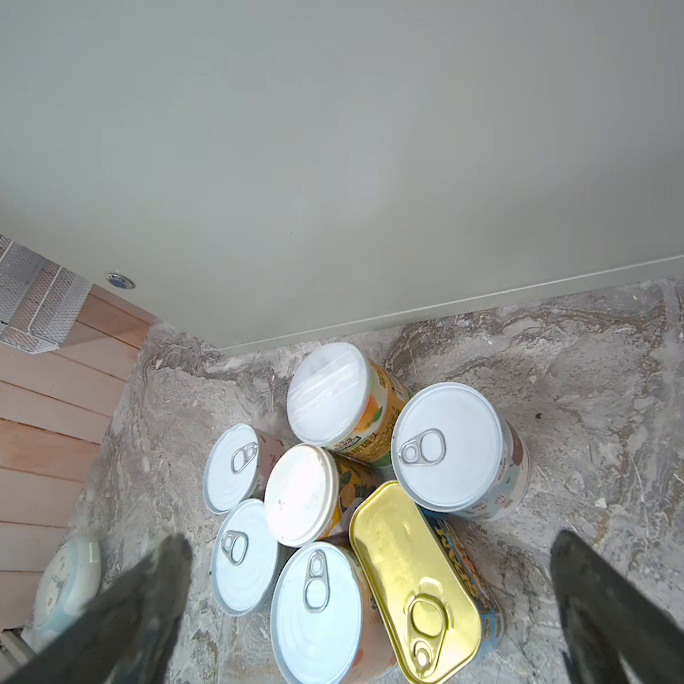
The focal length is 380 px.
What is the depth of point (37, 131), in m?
0.240
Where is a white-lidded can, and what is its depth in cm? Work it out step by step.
Position in the image: (459, 450)
Edge pixels: (415, 500), (500, 415)
Span in pixels = √((500 − 415)² + (500 − 415)²) = 120 px
Real span ≈ 7.2 cm
Distance = focal length × real span / span in pixels = 380 × 7.2 / 120 = 22.8 cm
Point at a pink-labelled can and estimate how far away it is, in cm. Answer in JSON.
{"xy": [247, 452], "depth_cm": 34.6}
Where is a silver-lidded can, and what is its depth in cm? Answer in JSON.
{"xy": [251, 557], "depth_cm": 29.2}
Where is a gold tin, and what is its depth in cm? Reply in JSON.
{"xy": [440, 614], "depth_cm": 21.1}
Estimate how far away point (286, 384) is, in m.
0.447
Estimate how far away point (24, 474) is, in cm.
63.2
